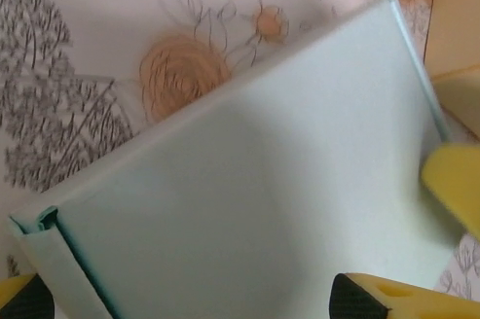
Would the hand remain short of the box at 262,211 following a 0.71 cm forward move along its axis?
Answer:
yes
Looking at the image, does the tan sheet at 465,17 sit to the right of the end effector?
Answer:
yes
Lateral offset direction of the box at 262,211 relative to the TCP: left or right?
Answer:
To reach the box at 262,211, the hand has to go right.
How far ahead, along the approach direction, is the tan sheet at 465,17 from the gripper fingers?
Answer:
The remaining forward travel before the fingers are even with the tan sheet at 465,17 is 0.161 m.
